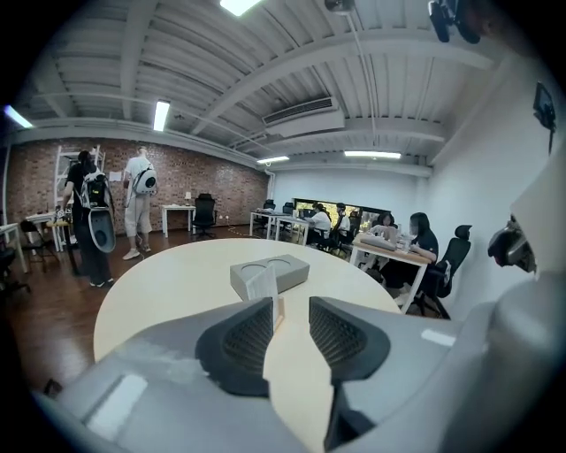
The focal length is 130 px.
Subtracting the depth of the surface at [222, 312] from that of the surface at [202, 194] gives nine feet.
The depth of the surface at [251, 111] is seven feet.
The z-distance from the camera to the surface at [328, 195] is twelve feet.
The distance from the surface at [350, 117] to the surface at [222, 312] is nine feet.
distance from the surface at [328, 195] to the surface at [309, 134] is roughly six feet
Looking at the surface at [309, 134] and the surface at [350, 117], what sits nearer the lens is the surface at [350, 117].
The depth of the surface at [217, 139] is ten feet.
